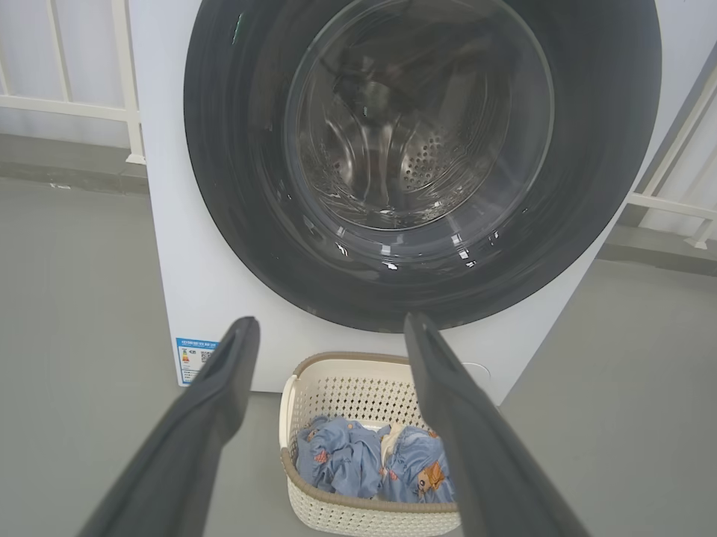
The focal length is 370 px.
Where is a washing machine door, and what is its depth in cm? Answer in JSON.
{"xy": [222, 148], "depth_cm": 37.5}
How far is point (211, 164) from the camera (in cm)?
38.1
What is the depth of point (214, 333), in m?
0.534
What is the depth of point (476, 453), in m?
0.069
